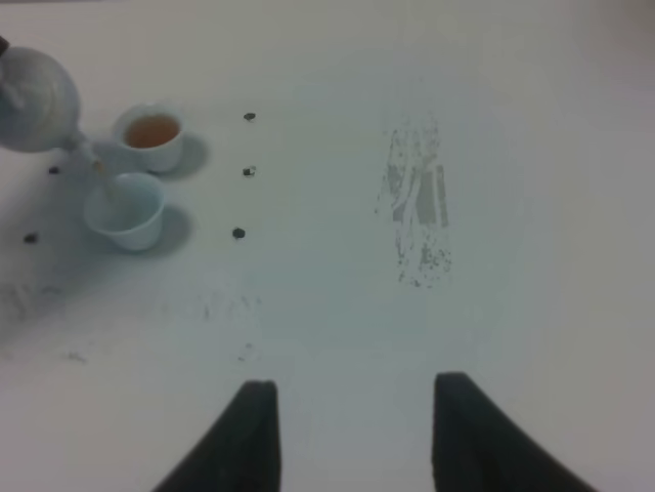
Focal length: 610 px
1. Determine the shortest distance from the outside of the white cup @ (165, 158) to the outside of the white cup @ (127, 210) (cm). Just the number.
3
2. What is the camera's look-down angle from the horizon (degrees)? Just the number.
51
